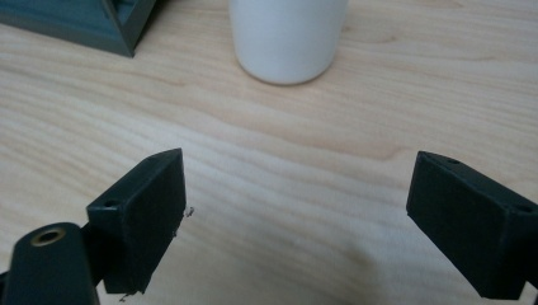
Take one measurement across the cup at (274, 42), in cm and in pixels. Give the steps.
Physical span ≈ 6.0 cm
Opposite edges: (234, 42), (336, 42)
Span in pixels = 336 - 234 = 102 px
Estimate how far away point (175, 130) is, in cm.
15.5
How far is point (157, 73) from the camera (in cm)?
18.1
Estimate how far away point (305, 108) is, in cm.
16.2
